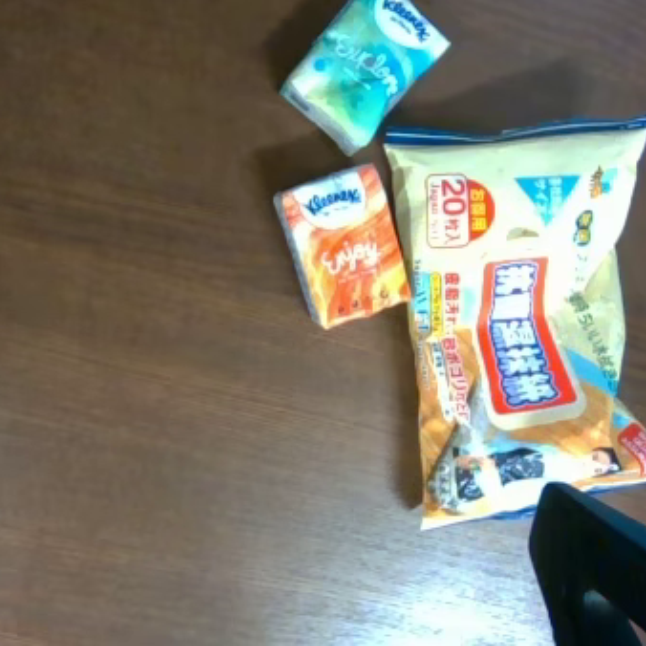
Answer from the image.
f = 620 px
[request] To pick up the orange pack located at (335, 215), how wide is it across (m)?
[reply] about 0.054 m
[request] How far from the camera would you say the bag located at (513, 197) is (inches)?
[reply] about 12.6 in
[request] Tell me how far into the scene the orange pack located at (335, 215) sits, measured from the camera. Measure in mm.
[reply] about 311 mm
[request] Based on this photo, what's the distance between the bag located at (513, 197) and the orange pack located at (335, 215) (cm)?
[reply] about 9.4 cm
